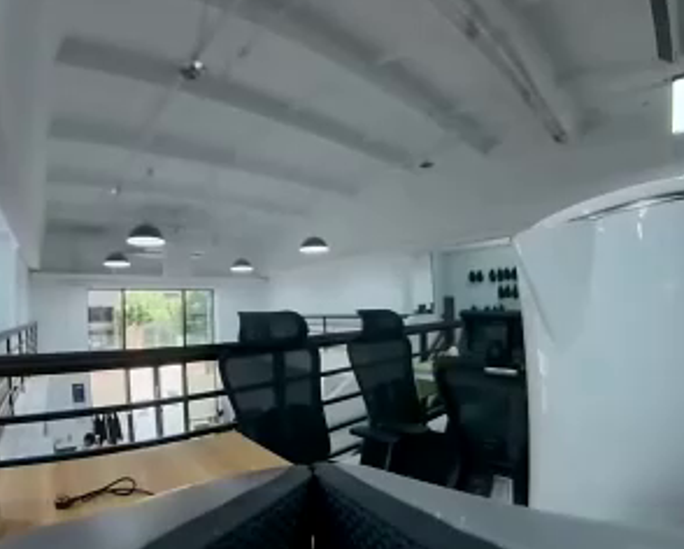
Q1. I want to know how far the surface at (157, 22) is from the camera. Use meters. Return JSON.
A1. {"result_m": 2.48}

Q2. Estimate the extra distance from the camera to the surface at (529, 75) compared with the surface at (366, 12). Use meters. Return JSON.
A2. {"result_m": 0.46}

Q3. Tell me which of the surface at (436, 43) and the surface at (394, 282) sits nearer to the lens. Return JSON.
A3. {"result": "surface at (436, 43)"}

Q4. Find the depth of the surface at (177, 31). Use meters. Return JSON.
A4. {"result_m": 2.65}

